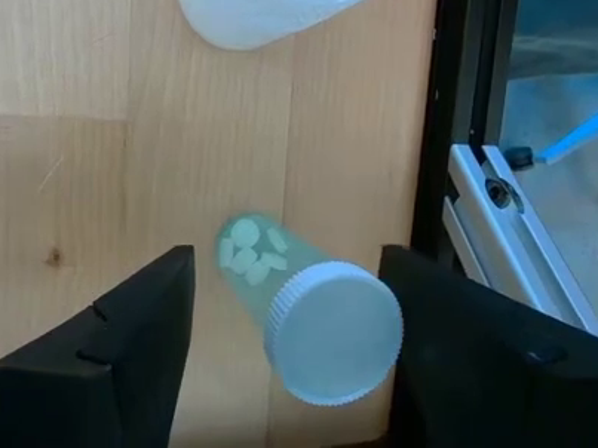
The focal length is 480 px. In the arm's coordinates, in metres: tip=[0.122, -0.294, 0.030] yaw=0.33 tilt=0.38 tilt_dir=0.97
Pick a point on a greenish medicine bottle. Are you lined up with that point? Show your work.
Greenish medicine bottle: at (322, 309)
Where the gripper would land: (284, 269)
Error right in the picture ≈ -0.002 m
Error up in the picture ≈ 0.000 m
Picture right, in the arm's axes = (cos(yaw), sin(yaw)) = (cos(0.33), sin(0.33)) = (0.946, 0.324)
Picture up, in the arm's axes = (-sin(yaw), cos(yaw)) = (-0.324, 0.946)
Move = error right × picture right + error up × picture up = -0.002 × (0.946, 0.324) + 0.000 × (-0.324, 0.946) = (-0.002, -0.001) m
New position = tip + move = (0.122, -0.294) + (-0.002, -0.001) = (0.120, -0.295) m
Distance to move = √((-0.002)² + (-0.001)²) = 0.002 m
Lined up (within 0.02 m)? 0.002 < 0.02, so yes
